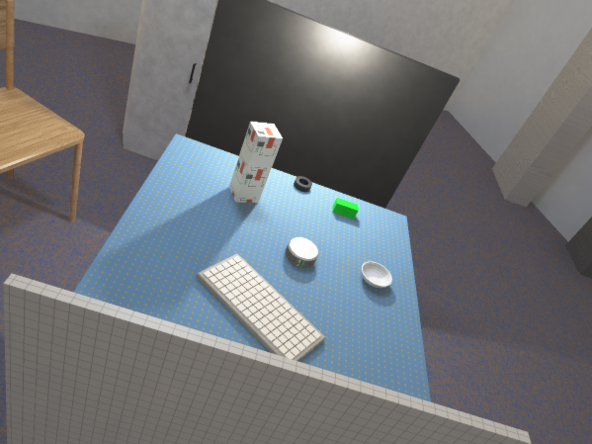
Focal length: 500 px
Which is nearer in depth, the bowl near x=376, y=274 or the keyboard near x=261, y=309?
The keyboard
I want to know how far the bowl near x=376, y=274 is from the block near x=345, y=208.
About 0.25 m
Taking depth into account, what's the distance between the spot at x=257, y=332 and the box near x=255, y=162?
About 0.48 m
